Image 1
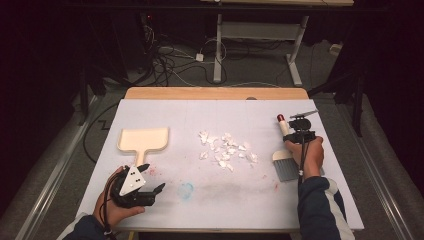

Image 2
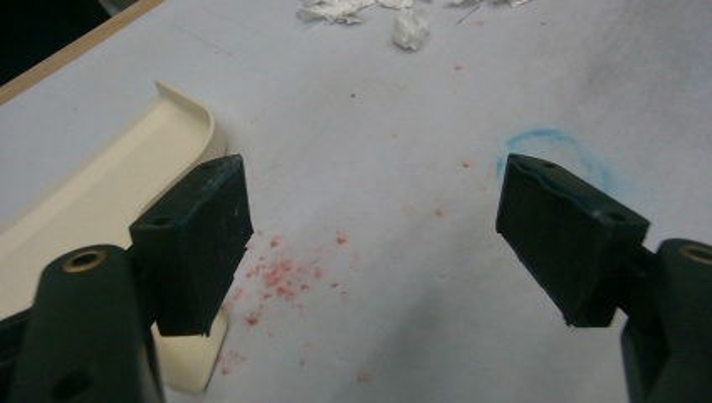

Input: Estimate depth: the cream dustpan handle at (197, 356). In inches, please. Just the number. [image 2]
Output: 5.8
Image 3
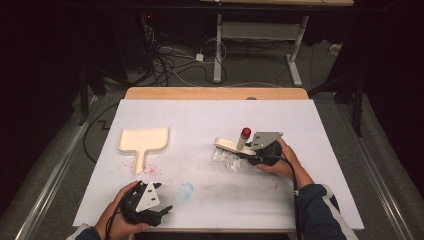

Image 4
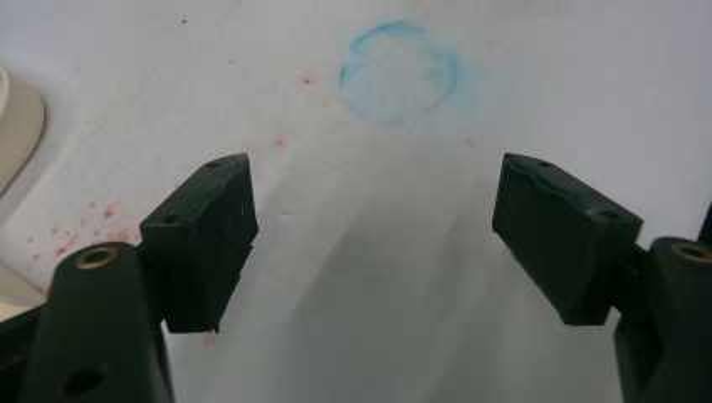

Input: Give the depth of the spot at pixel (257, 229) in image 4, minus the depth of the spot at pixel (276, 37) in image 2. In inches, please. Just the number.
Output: -5.9
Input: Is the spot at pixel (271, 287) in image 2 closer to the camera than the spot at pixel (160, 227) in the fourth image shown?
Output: No.
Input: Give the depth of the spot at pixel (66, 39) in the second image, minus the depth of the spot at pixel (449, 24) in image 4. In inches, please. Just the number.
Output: 47.3
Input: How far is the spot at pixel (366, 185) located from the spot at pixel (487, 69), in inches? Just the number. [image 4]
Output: 2.4
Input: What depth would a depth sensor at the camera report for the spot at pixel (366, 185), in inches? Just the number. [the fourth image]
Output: 4.9
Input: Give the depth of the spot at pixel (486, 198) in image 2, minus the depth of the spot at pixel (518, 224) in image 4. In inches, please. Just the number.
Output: 2.7
